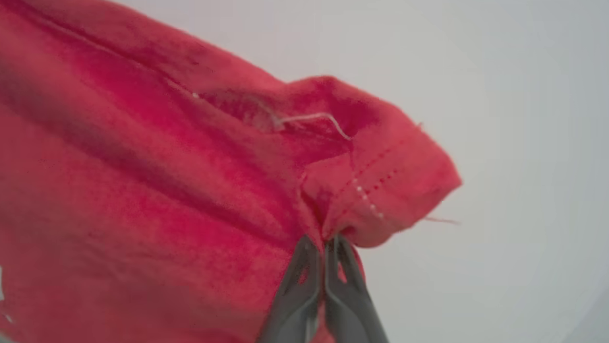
The picture puts the point at (490, 292) at a depth of 33.3 cm.
Measured from the camera, the point at (595, 55) is 26.5 cm away.
Along the camera's viewing axis, the point at (483, 130) is 28.4 cm out.
